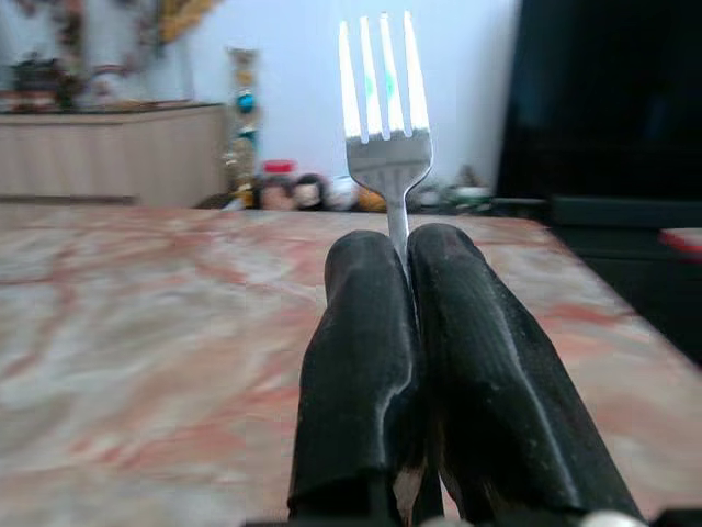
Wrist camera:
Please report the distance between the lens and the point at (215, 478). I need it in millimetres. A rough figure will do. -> about 263 millimetres
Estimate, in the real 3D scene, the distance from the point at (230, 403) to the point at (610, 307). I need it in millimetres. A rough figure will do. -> about 409 millimetres
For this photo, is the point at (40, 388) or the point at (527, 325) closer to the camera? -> the point at (527, 325)
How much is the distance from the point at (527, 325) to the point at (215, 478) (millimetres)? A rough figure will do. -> about 254 millimetres
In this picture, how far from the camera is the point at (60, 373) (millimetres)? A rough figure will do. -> about 362 millimetres
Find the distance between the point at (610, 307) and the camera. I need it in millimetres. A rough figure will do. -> about 485 millimetres
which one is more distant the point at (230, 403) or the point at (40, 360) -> the point at (40, 360)
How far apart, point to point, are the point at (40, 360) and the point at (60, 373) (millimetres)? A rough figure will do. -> about 37 millimetres
